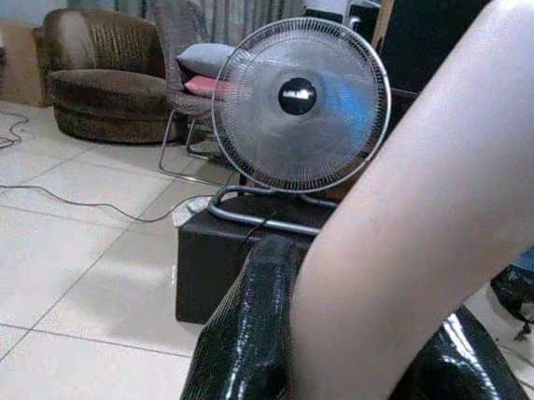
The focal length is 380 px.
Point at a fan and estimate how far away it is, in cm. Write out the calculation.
Pixel: (300, 104)
Endpoints: (279, 228), (317, 18)
Apparent size = sqrt((317 - 279)^2 + (228 - 18)^2) = 213 px
True size: about 50.2 cm
Distance from the camera = focal length * true size / apparent size = 380 * 50.2 / 213 = 89.6 cm
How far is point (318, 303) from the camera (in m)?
0.061
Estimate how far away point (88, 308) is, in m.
0.972
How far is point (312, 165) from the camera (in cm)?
89.9
